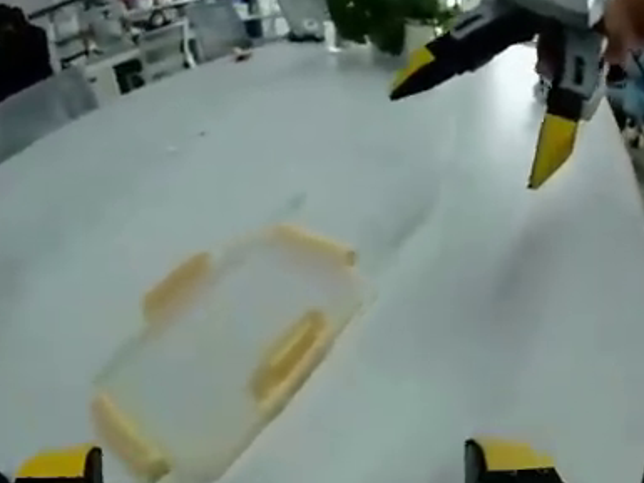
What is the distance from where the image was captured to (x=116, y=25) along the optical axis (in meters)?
3.049

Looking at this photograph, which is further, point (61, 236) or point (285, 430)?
point (61, 236)

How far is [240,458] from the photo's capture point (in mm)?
155

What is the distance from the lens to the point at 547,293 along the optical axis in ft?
0.764

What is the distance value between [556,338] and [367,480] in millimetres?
161

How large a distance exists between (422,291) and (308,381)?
10.2 cm

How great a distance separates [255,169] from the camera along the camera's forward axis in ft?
1.260

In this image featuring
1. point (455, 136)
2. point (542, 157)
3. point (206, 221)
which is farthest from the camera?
point (455, 136)

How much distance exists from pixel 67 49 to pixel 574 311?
5.242 meters

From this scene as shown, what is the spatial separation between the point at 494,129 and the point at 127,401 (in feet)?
1.803

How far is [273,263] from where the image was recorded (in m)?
0.266

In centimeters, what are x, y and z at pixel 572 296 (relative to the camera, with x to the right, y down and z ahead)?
(20.1, 3.6, 22.8)

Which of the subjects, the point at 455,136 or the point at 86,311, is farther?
the point at 455,136

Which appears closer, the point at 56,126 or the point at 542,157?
the point at 542,157

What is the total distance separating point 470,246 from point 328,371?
159 mm

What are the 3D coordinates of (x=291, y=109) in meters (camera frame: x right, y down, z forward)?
(-0.044, -0.211, 0.539)

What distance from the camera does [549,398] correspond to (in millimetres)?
169

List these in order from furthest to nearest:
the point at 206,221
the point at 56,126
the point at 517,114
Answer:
the point at 56,126 > the point at 517,114 > the point at 206,221

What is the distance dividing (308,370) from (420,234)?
0.153 m

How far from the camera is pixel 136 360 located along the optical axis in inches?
7.92

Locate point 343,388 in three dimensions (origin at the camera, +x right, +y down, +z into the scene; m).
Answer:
(0.013, 0.082, 0.187)

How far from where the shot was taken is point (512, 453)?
84mm

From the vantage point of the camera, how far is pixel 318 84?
65.7cm
